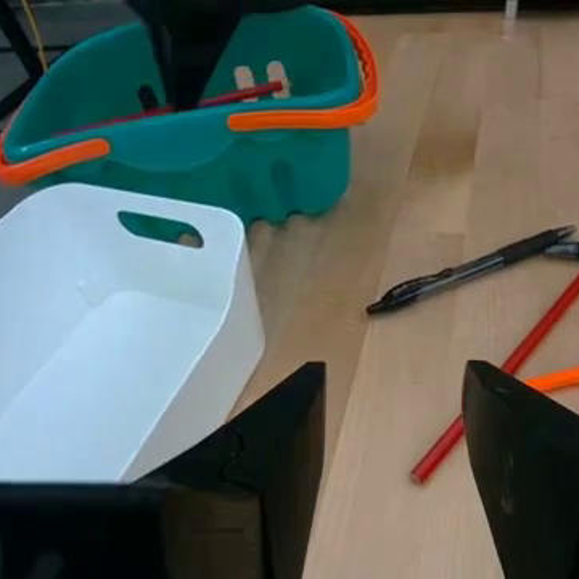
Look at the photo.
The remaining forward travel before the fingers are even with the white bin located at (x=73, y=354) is 7.0 inches.
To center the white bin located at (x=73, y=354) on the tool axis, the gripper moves 6.8 inches to the left and 3.2 inches down.
